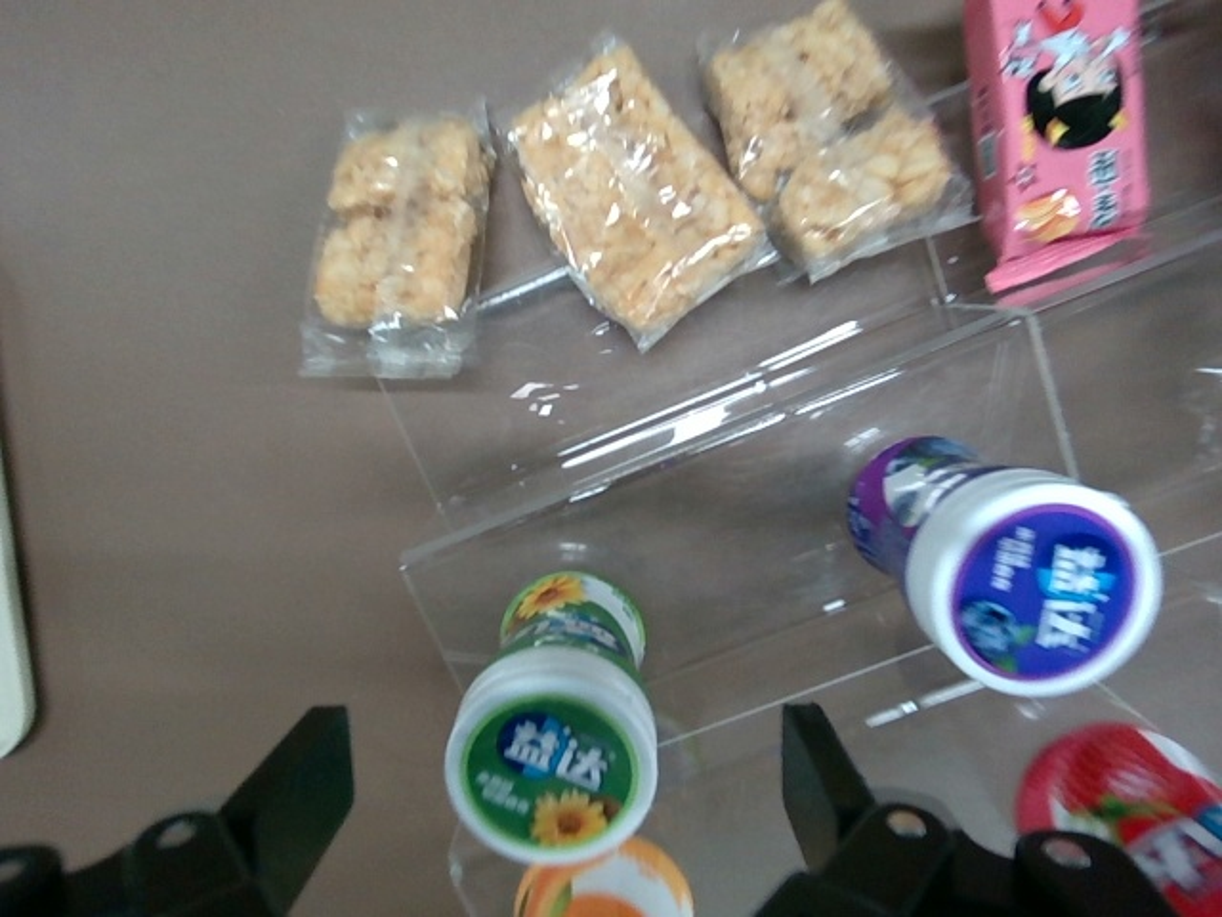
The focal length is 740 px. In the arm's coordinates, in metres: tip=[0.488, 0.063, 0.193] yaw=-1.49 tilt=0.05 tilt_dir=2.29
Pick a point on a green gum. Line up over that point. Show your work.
Green gum: pixel (556, 740)
Where the gripper would land: (618, 506)
Offset right in the image ≈ -0.008 m
Offset up in the image ≈ -0.021 m
Image right, in the arm's axes = (cos(yaw), sin(yaw)) = (cos(-1.49), sin(-1.49)) = (0.081, -0.997)
Image up, in the arm's axes = (-sin(yaw), cos(yaw)) = (0.997, 0.081)
Move = offset right × image right + offset up × image up = -0.008 × (0.081, -0.997) + (-0.021) × (0.997, 0.081) = (-0.022, 0.006) m
Goal = tip + move = (0.488, 0.063) + (-0.022, 0.006) = (0.466, 0.069) m
Length of the move = √((-0.022)² + 0.006²) = 0.023 m
Lined up to begin with (within 0.02 m)? 0.023 ≥ 0.02, so no
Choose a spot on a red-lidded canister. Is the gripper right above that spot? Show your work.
Red-lidded canister: pixel (1129, 805)
Where the gripper would land: (618, 506)
Offset right in the image ≈ 0.129 m
Offset up in the image ≈ -0.037 m
Image right, in the arm's axes = (cos(yaw), sin(yaw)) = (cos(-1.49), sin(-1.49)) = (0.081, -0.997)
Image up, in the arm's axes = (-sin(yaw), cos(yaw)) = (0.997, 0.081)
Move = offset right × image right + offset up × image up = 0.129 × (0.081, -0.997) + (-0.037) × (0.997, 0.081) = (-0.026, -0.132) m
Goal = tip + move = (0.488, 0.063) + (-0.026, -0.132) = (0.462, -0.069) m
Length of the move = √((-0.026)² + (-0.132)²) = 0.135 m
Lined up (within 0.02 m)? 0.135 ≥ 0.02, so no
